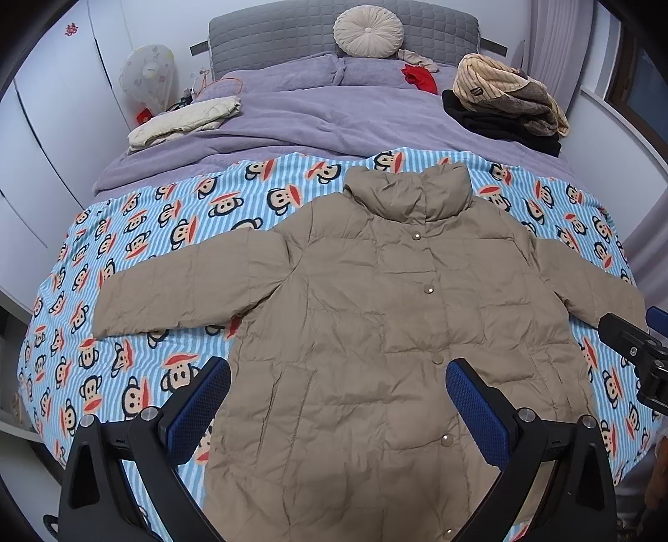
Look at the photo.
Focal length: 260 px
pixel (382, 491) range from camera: 208 mm
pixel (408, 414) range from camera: 253 mm
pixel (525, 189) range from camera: 489 mm
